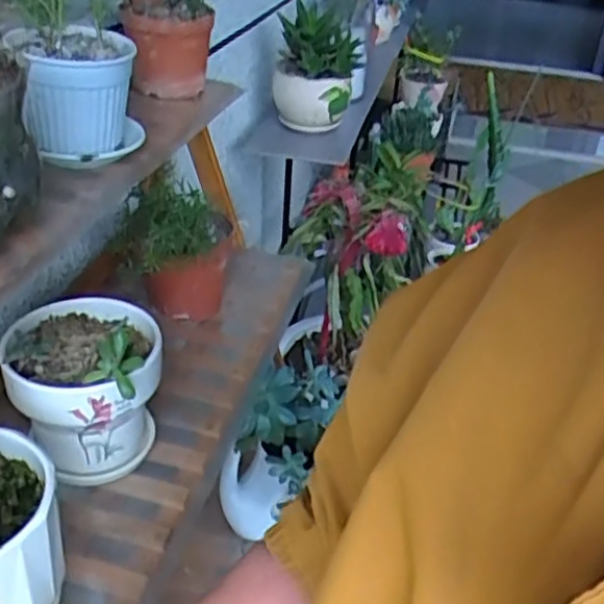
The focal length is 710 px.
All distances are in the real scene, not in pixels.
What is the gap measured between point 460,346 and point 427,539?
2.68 inches

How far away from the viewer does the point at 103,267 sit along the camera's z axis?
2.640ft

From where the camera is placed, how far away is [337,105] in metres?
1.290

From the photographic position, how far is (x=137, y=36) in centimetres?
73.7

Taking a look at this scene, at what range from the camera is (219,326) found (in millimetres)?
836

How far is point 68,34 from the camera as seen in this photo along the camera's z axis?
1.984 ft

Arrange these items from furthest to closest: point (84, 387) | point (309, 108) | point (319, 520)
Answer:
point (309, 108) → point (84, 387) → point (319, 520)

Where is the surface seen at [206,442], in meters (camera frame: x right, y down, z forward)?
(-0.090, 0.133, 0.677)

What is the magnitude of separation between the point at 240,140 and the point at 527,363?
1160mm

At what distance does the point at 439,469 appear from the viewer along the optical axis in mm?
245

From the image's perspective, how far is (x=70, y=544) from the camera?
22.31 inches

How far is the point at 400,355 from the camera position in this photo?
29.4 centimetres

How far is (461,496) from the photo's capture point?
0.242 metres

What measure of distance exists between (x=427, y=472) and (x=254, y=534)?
0.748 metres

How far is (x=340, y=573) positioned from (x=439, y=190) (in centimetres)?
198.3

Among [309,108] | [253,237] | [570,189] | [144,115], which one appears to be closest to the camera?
[570,189]

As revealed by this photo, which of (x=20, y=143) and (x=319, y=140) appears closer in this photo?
(x=20, y=143)

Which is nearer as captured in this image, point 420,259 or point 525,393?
point 525,393

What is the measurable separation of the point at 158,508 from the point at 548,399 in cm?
45.5

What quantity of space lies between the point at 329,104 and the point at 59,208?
799mm

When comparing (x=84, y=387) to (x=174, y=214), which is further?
(x=174, y=214)

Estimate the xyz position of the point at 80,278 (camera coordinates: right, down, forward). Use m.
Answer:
(-0.247, -0.026, 0.796)

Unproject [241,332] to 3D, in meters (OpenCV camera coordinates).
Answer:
(-0.071, 0.036, 0.837)
